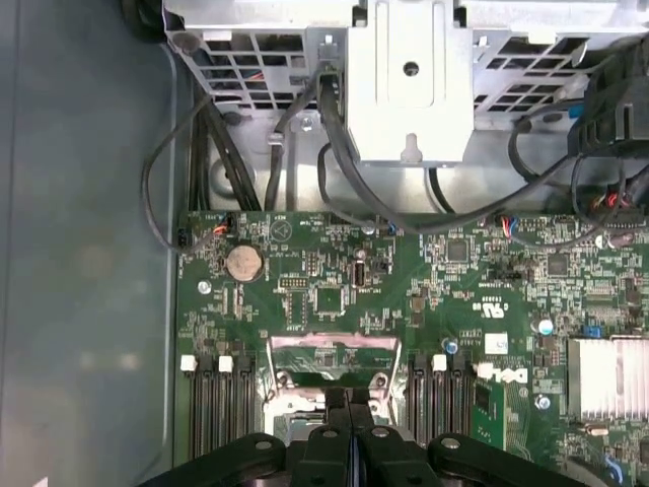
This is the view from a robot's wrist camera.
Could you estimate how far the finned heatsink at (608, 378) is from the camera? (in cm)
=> approx. 21.8 cm
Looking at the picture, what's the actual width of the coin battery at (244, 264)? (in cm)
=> approx. 2.0 cm
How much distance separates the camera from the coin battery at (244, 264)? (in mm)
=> approx. 227 mm
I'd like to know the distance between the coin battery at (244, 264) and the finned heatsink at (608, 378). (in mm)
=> approx. 211 mm
